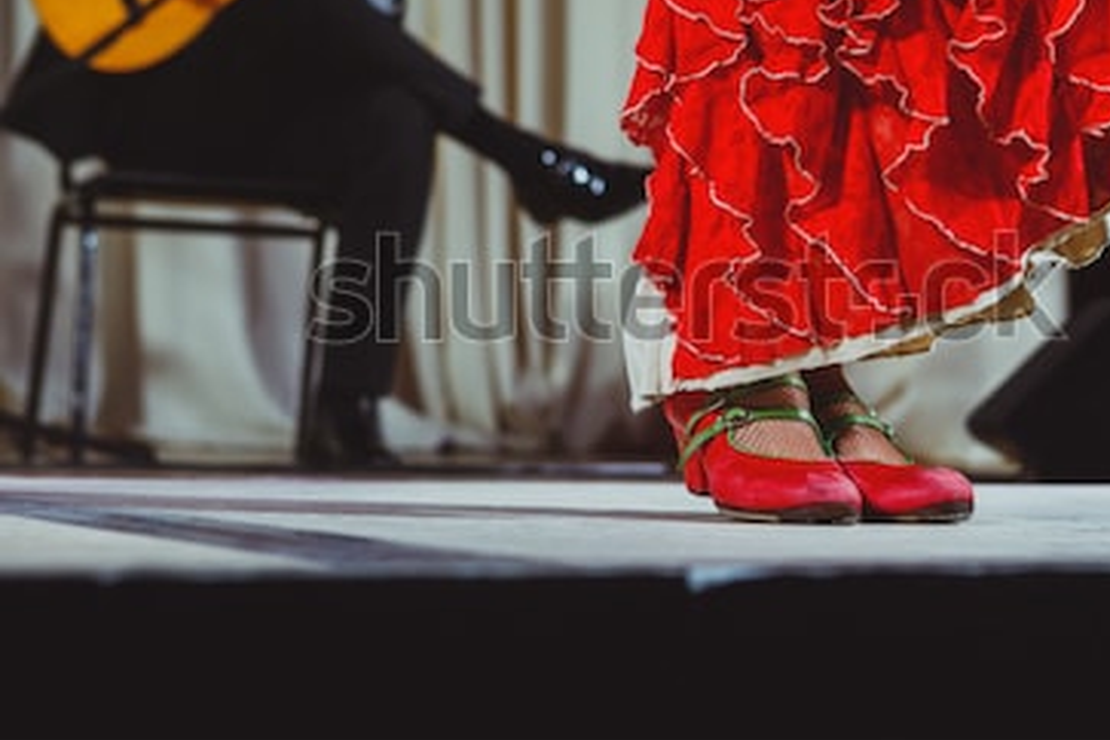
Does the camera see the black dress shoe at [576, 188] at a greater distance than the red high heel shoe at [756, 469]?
Yes

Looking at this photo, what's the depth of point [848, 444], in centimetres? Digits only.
259.8

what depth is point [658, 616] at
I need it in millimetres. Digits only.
2147

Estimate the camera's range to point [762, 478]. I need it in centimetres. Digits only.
251.1

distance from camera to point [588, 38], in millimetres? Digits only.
4887

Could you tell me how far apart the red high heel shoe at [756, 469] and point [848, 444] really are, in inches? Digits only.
4.5

